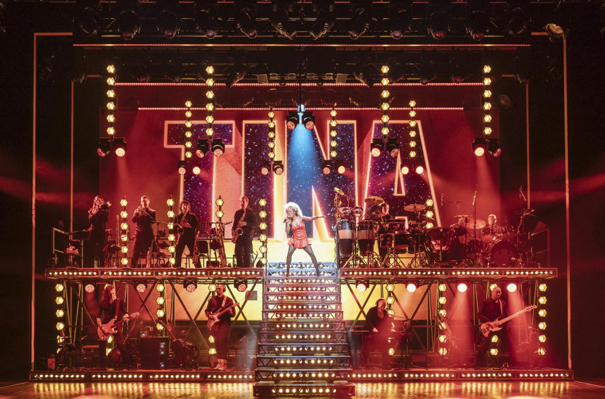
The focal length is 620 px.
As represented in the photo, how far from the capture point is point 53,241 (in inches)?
479

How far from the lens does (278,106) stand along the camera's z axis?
1480 cm

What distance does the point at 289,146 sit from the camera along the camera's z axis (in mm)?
14922

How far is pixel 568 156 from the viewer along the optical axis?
1256 cm

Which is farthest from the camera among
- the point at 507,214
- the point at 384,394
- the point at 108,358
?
the point at 507,214

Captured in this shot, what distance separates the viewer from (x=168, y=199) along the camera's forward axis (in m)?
14.2

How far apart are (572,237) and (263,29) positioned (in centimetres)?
740

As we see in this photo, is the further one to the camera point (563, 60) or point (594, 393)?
point (563, 60)

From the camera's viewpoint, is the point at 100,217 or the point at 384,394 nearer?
the point at 384,394

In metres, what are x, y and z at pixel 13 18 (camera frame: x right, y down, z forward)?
(-5.98, -3.74, 12.77)

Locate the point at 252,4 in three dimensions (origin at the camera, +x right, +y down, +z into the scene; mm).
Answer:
(-914, -3551, 11250)

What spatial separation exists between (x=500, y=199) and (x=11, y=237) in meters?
10.6

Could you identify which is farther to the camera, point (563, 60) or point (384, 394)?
point (563, 60)

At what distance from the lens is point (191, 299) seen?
46.4 feet

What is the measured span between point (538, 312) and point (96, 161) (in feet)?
33.5

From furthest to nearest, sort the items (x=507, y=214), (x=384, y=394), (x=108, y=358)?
1. (x=507, y=214)
2. (x=108, y=358)
3. (x=384, y=394)

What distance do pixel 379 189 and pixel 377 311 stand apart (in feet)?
12.5

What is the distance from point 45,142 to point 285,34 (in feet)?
18.5

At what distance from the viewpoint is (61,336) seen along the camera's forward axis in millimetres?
11688

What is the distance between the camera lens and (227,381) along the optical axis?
11133 millimetres

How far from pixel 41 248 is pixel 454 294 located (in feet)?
29.0

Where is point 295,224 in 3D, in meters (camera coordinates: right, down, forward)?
(-0.13, 0.50, 12.18)

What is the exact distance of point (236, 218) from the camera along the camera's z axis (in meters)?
12.7
